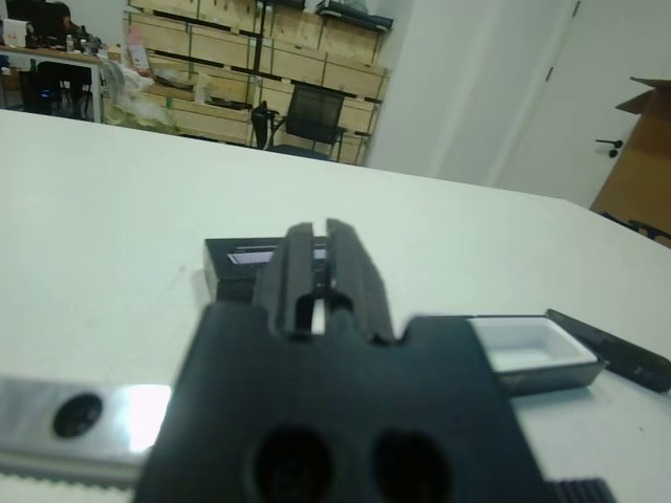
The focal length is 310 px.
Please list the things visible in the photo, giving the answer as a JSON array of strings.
["robot gripper", "white table", "dark box", "open box with white interior", "long dark object", "metal strip", "office chair", "wooden crates", "cardboard box", "white door", "person", "desk"]

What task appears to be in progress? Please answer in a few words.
Apparently handling boxes on a table.

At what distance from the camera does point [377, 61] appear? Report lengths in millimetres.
Approximately 2692 millimetres.

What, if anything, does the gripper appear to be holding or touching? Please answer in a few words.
Possibly the dark box; contact is unclear.

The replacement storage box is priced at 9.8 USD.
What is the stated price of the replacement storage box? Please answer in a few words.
9.8 USD

